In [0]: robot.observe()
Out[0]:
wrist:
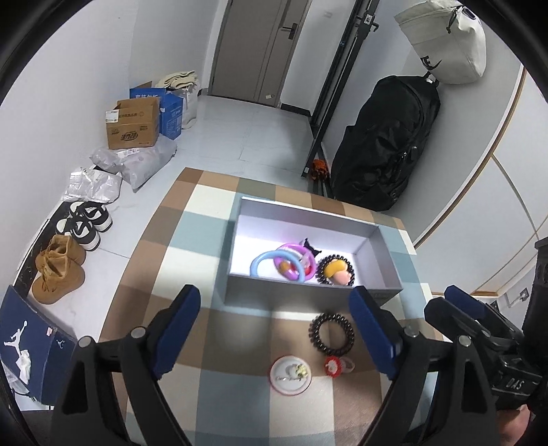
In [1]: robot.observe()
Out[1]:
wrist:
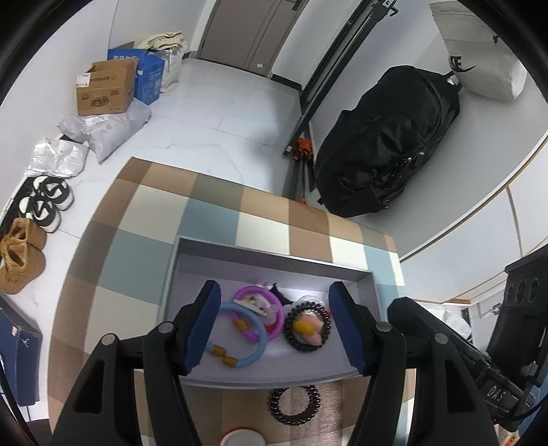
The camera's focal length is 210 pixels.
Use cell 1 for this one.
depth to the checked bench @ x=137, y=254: 0.169 meters
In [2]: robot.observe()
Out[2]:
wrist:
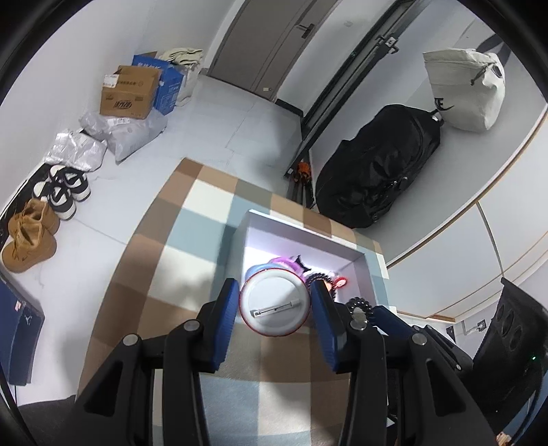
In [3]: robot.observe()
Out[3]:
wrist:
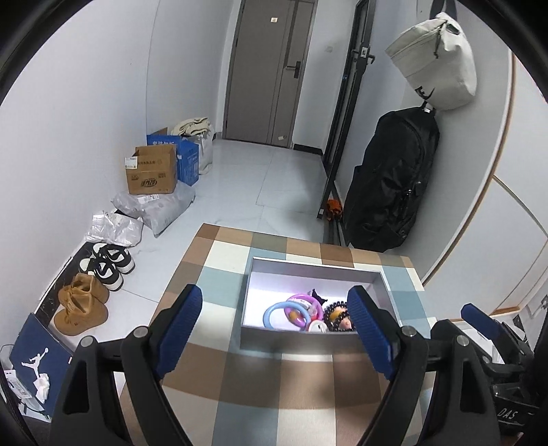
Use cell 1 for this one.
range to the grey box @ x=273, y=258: 0.163 meters
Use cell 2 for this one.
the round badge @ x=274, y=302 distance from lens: 0.118 meters
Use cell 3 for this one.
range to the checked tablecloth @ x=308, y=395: 0.181 meters
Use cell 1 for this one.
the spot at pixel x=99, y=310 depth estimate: 0.127 meters
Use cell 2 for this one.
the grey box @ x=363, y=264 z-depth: 0.280 meters
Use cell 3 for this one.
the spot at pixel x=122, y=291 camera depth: 0.654 meters
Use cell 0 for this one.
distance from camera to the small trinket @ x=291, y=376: 0.165 meters
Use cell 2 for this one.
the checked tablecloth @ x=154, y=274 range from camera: 0.190 meters
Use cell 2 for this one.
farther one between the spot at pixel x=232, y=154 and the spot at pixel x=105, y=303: the spot at pixel x=232, y=154
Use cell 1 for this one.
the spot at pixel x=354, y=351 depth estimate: 0.071 meters
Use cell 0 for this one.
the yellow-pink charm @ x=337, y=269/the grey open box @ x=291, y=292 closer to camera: the grey open box
